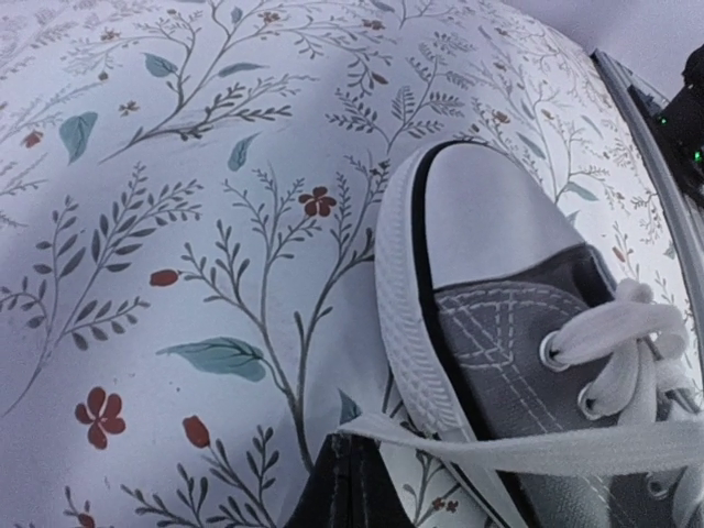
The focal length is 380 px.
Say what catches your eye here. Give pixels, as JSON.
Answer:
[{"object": "white lace", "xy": [550, 449]}]

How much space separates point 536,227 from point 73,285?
143 millimetres

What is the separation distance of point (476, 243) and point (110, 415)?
4.36 inches

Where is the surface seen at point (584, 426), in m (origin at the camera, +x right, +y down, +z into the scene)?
(0.052, 0.037, 0.066)

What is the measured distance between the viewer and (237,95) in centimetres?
16.2

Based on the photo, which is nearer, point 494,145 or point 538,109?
point 494,145

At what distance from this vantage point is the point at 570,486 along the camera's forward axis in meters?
0.062

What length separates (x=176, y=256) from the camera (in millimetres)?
115

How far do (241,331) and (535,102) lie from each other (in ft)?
0.821

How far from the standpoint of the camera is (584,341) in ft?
0.230

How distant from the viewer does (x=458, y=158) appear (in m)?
0.107

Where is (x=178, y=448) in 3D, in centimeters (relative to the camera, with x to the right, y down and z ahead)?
(-4.6, 5.2, 8.6)

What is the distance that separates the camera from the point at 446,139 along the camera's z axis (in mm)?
180

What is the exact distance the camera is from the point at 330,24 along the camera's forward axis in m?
0.221

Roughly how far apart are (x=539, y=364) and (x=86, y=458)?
120 mm

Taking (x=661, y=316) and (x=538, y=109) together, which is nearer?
(x=661, y=316)

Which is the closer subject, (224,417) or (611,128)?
(224,417)

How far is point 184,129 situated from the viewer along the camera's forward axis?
14.3cm
